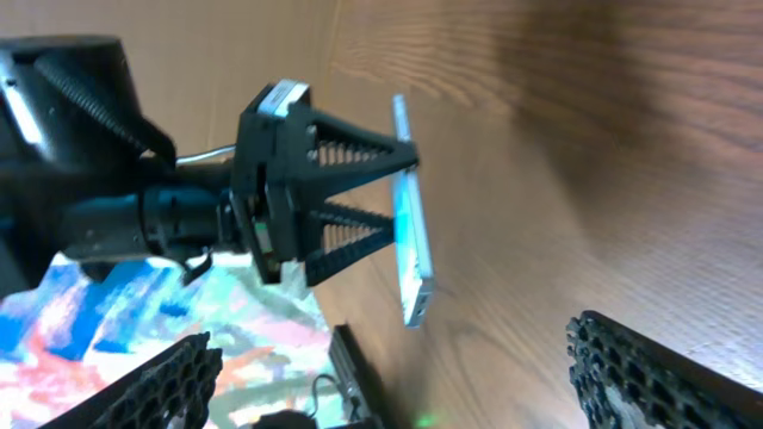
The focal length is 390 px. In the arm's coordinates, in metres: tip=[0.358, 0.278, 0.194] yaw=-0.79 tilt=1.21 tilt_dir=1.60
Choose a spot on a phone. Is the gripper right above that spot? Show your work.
Phone: pixel (409, 227)
Going straight down, the gripper lands at: (755, 339)
Gap right in the picture ≈ -0.084 m
Gap up in the picture ≈ 0.057 m
Picture right, in the arm's axes = (cos(yaw), sin(yaw)) = (cos(-0.79), sin(-0.79)) = (0.704, -0.710)
Picture up, in the arm's axes = (-sin(yaw), cos(yaw)) = (0.710, 0.704)
Move = gap right × picture right + gap up × picture up = -0.084 × (0.704, -0.710) + 0.057 × (0.710, 0.704) = (-0.019, 0.100) m
Goal = tip + move = (0.358, 0.278) + (-0.019, 0.100) = (0.339, 0.378) m
Distance to move = √((-0.019)² + 0.100²) = 0.102 m
Lined up (within 0.02 m)? 0.102 ≥ 0.02, so no
